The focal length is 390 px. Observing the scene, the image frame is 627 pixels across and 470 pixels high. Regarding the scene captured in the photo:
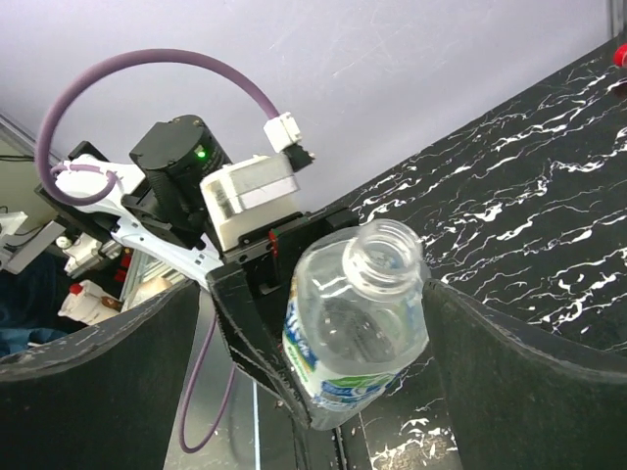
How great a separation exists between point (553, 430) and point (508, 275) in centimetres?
50.2

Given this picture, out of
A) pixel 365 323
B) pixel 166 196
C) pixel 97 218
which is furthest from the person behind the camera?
pixel 97 218

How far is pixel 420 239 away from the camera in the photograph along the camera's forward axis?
638mm

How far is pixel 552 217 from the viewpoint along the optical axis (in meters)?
0.535

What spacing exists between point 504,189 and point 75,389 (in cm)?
64.8

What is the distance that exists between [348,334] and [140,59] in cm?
18.1

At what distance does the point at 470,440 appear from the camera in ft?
0.329

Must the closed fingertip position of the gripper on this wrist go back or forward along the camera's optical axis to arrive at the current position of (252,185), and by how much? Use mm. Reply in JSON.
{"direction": "forward", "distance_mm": 61}

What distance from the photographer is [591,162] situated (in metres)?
0.557

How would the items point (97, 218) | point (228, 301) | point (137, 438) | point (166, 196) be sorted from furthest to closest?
point (97, 218) → point (166, 196) → point (228, 301) → point (137, 438)

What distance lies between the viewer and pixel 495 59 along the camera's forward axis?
72.3 cm

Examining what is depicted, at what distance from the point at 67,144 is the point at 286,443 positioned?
0.660 meters

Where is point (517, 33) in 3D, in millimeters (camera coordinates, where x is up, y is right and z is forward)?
(378, 369, 698)

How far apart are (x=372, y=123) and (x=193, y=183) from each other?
57.0 cm

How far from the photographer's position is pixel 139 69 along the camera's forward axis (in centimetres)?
65.5

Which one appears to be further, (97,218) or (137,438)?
(97,218)

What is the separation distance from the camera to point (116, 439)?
84 mm

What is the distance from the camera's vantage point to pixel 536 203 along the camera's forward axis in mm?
563

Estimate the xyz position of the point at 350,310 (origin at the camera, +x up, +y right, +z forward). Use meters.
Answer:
(-0.030, 0.014, 0.159)

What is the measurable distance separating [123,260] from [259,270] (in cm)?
134.0

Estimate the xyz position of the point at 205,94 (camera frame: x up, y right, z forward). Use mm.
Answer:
(264, -205, 697)

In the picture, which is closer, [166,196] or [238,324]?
[238,324]

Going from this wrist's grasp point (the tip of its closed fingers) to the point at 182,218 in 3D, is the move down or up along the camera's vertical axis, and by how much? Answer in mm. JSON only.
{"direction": "up", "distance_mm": 37}

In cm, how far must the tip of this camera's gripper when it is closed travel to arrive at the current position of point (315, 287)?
1.8

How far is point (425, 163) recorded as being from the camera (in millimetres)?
749

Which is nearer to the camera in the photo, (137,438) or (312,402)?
(137,438)

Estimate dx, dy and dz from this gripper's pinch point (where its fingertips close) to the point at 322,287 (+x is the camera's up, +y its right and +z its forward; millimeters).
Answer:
(-1, 4, 15)
